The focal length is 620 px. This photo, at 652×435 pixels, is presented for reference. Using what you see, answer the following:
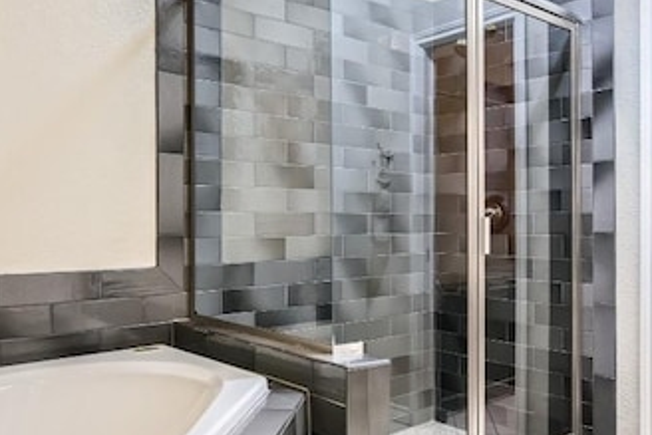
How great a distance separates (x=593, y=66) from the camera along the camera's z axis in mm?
2332

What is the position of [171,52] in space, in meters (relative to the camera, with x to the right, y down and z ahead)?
(-0.52, -0.57, 2.26)

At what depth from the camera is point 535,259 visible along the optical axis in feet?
8.25

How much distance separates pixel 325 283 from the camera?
90.6 inches

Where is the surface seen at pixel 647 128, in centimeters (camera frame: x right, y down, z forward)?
(118, -33, 215)

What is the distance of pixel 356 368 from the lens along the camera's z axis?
1.50 meters

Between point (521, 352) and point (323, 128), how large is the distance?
123cm

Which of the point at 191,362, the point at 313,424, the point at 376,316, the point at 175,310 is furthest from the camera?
the point at 376,316

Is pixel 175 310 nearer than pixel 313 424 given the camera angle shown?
No

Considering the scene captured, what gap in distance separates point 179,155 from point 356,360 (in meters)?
1.08

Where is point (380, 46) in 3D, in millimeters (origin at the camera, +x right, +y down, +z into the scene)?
(253, -757, 2753)

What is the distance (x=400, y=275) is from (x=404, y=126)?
0.68 m

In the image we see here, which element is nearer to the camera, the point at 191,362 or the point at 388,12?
the point at 191,362

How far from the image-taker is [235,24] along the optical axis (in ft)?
7.68

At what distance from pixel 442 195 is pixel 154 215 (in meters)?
1.13

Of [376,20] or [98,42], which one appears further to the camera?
[376,20]

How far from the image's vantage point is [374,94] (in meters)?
2.74

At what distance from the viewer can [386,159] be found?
2.75 metres

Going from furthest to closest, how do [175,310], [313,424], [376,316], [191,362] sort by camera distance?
[376,316], [175,310], [191,362], [313,424]

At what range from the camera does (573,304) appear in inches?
95.0

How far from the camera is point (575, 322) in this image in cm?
240

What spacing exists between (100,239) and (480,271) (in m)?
1.31

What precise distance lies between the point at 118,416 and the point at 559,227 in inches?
69.2
